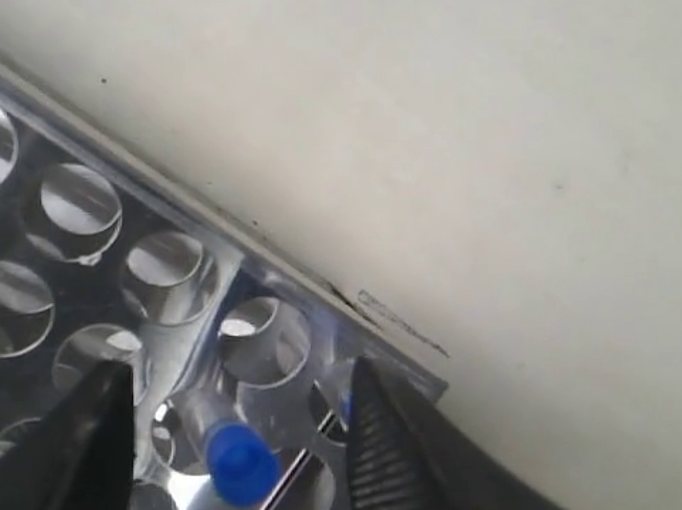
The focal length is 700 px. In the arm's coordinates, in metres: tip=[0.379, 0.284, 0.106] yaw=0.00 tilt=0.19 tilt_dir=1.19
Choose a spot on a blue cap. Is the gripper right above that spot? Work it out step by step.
Blue cap: at (244, 469)
Where the gripper would land: (229, 332)
Gap right in the image ≈ 0.001 m
Gap up in the image ≈ -0.014 m
Image right, in the arm's axes = (cos(yaw), sin(yaw)) = (cos(0.00), sin(0.00)) = (1.000, 0.000)
Image up, in the arm's axes = (-sin(yaw), cos(yaw)) = (0.000, 1.000)
Move = gap right × image right + gap up × image up = 0.001 × (1.000, 0.000) + (-0.014) × (0.000, 1.000) = (0.001, -0.014) m
Target = tip + move = (0.379, 0.284) + (0.001, -0.014) = (0.380, 0.270) m
Length of the move = √(0.001² + (-0.014)²) = 0.014 m
Lined up (within 0.02 m)? 0.014 < 0.02, so yes
